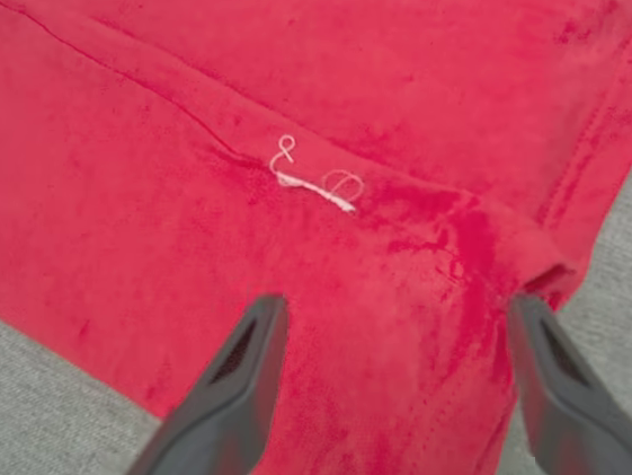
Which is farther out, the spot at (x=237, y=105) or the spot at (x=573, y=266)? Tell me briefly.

The spot at (x=237, y=105) is farther.

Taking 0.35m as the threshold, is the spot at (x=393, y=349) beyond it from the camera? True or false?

false

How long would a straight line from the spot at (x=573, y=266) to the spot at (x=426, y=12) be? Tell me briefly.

Somewhere around 0.098m.

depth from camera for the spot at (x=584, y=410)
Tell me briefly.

Maybe 0.075m.

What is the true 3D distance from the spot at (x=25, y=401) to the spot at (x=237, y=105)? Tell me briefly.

The distance is about 0.106m.

